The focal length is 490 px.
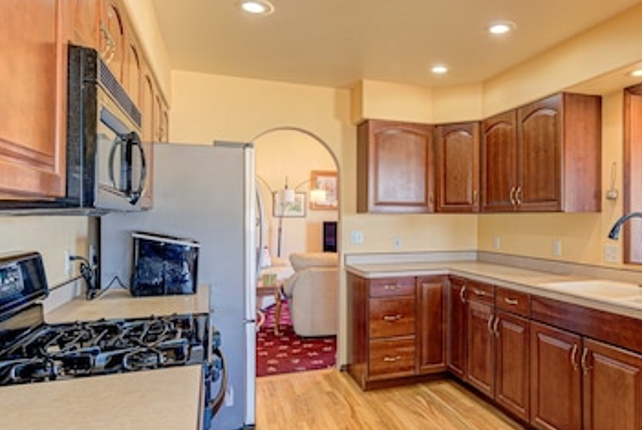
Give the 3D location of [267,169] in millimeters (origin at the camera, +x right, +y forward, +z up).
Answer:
(-744, 8033, 719)

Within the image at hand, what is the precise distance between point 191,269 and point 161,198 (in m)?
0.45

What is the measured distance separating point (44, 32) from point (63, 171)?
0.28 m

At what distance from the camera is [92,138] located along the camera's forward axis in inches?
48.6

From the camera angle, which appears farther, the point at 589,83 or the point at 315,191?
the point at 315,191

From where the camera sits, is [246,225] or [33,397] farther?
[246,225]

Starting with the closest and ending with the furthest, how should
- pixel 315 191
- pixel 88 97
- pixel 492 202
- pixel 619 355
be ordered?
1. pixel 88 97
2. pixel 619 355
3. pixel 492 202
4. pixel 315 191

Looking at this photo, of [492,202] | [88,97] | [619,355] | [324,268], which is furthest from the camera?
[324,268]

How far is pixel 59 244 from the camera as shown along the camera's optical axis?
2.36 metres

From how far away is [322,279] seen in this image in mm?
5103

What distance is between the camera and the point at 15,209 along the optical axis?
1.39 m

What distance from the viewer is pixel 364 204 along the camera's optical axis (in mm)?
3916

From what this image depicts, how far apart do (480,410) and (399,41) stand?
2.41 meters

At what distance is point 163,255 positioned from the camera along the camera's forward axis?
108 inches

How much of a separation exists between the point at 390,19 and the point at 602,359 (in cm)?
205

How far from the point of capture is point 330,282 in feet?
16.8

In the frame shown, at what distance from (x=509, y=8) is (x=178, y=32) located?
1880mm

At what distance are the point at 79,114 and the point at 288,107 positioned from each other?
2.95 m

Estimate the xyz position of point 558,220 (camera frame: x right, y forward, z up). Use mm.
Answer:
(1684, 3228, -39)

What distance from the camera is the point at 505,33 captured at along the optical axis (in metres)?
2.72

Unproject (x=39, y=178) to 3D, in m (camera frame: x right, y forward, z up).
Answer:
(-0.51, 1.05, 0.07)

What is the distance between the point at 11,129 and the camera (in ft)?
3.12

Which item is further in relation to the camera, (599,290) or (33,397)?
(599,290)
